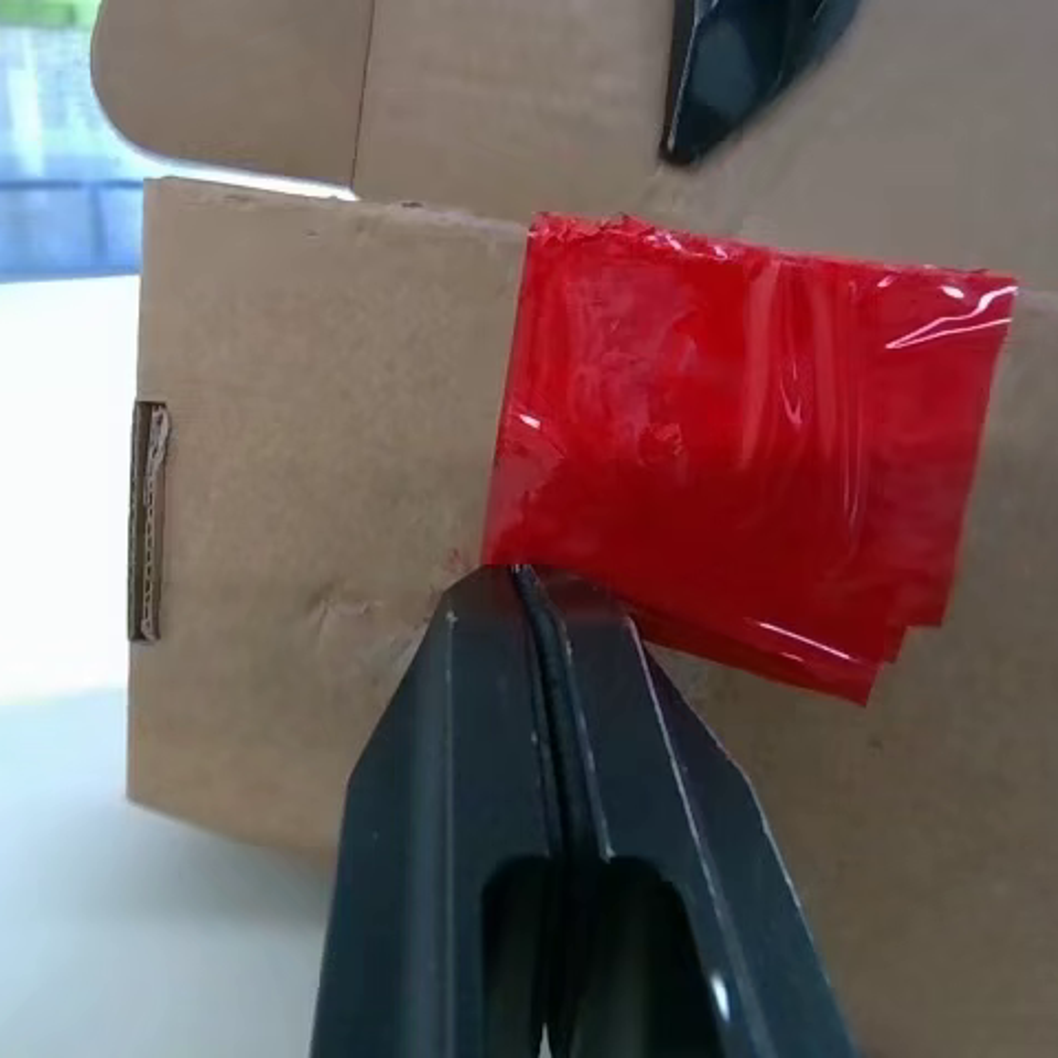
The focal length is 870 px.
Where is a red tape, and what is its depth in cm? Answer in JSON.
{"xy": [737, 452], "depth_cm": 9.0}
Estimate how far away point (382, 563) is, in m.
0.103
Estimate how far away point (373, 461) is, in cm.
10.1
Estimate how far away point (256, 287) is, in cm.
10.2
